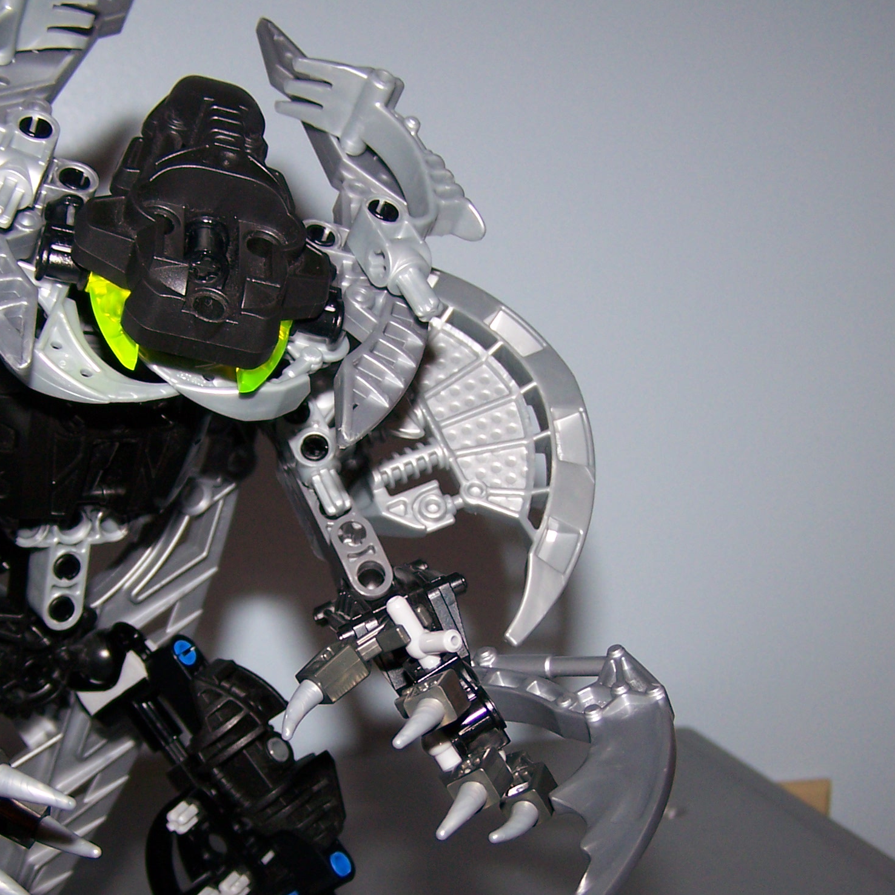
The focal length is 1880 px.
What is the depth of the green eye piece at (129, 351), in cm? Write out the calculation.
Opposite edges: (84, 287), (289, 338)
True span ≈ 3.3 cm
Span in the image = √((289 - 84)² + (338 - 287)²) = 211 px
Distance from the camera = focal length × true span / span in the image = 1880 × 3.3 / 211 = 29.4 cm
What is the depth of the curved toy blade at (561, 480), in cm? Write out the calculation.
Opposite edges: (432, 272), (552, 607)
True span ≈ 6.3 cm
Span in the image = √((552 - 432)² + (607 - 272)²) = 356 px
Distance from the camera = focal length × true span / span in the image = 1880 × 6.3 / 356 = 33.3 cm
